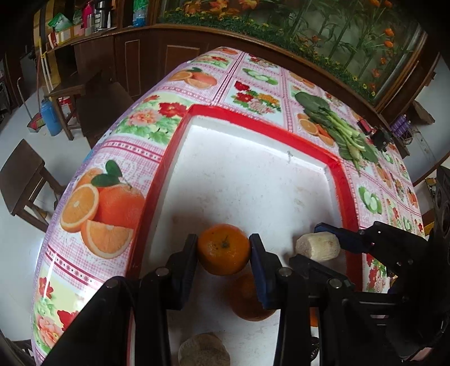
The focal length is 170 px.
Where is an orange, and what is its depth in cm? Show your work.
Location: (222, 245)
Opposite edges: (223, 223), (223, 275)
Span in the image = 275 - 223 = 52 px
Physical span: about 3.3 cm
Distance = focal length * physical span / span in the image = 170 * 3.3 / 52 = 10.8 cm
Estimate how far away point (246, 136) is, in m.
0.19
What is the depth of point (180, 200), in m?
0.14
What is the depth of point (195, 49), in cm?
80.0
